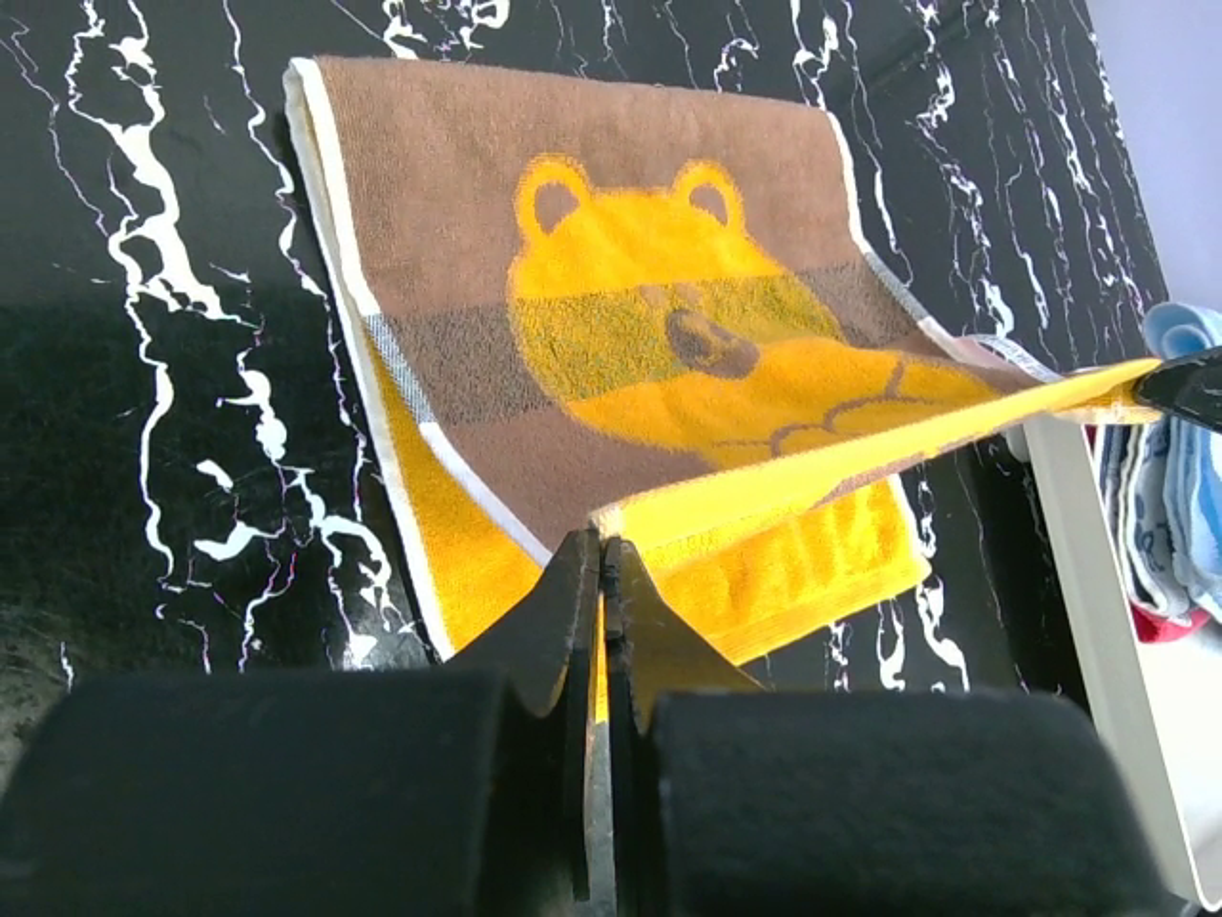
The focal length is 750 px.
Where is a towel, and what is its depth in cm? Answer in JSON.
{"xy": [625, 319], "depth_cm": 29.3}
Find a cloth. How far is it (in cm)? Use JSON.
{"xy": [1180, 329], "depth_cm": 40.0}
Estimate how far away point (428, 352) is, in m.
0.25
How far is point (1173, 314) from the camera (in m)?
0.41
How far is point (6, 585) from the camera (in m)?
0.19
